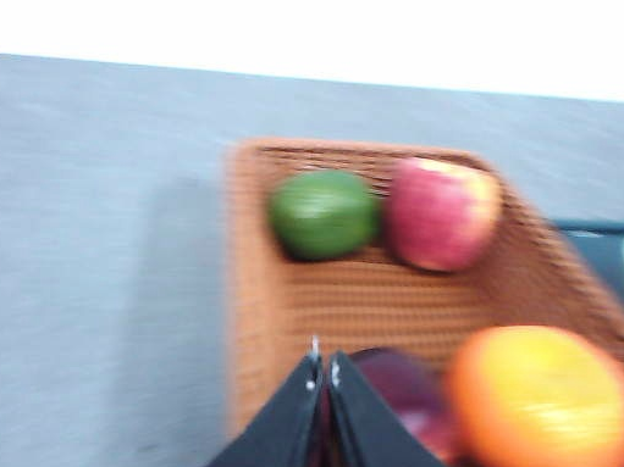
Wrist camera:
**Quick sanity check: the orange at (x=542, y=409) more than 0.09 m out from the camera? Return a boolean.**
True

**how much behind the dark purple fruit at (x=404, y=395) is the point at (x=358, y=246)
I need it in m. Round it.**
That's about 0.15 m.

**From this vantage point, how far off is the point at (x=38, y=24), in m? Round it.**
0.65 m or so.

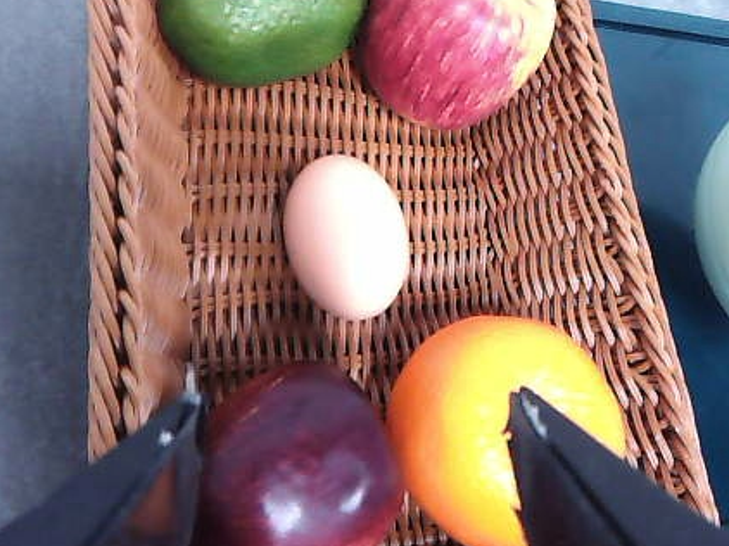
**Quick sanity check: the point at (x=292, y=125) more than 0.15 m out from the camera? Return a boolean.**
True

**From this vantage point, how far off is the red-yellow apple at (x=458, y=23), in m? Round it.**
0.28 m or so.

